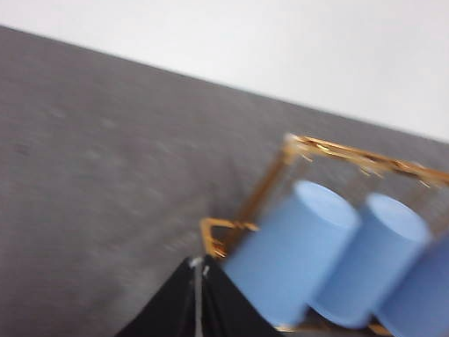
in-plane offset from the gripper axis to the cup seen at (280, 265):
Right 66 mm, down 113 mm.
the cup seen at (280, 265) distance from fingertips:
218 mm.
